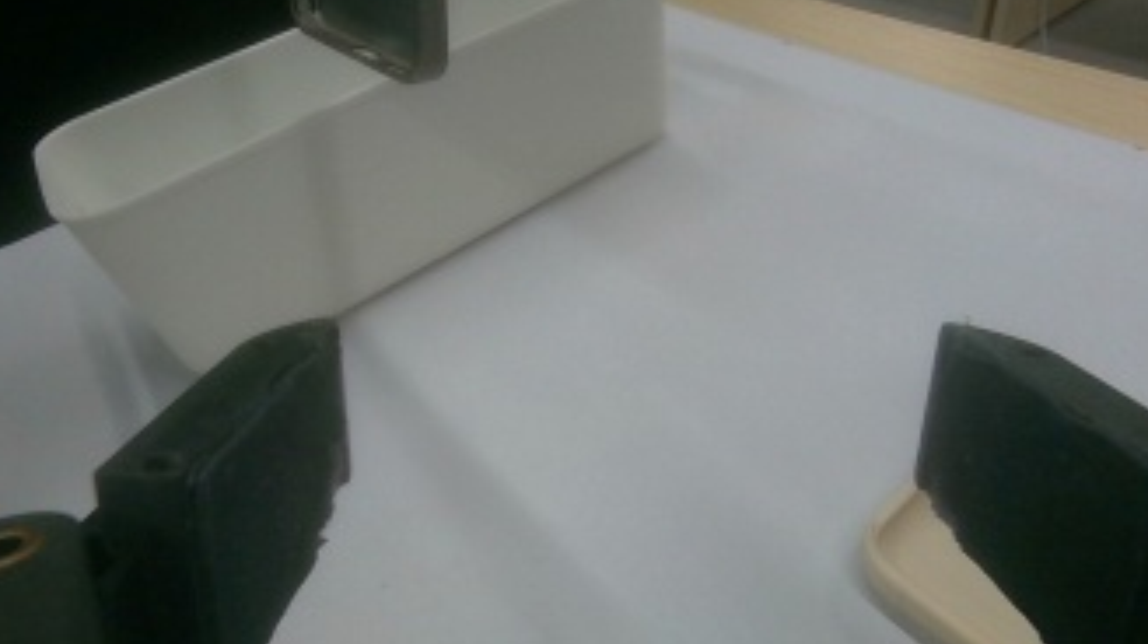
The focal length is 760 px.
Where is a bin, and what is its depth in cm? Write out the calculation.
Location: (348, 187)
Endpoints: (95, 262), (662, 28)
Apparent size = sqrt((662 - 95)**2 + (262 - 28)**2) = 613 px
Real size ~ 25.7 cm
Depth = focal length * real size / apparent size = 760 * 25.7 / 613 = 31.9 cm
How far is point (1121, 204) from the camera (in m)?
0.31
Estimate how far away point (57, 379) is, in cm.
34.3
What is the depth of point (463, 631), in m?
0.23
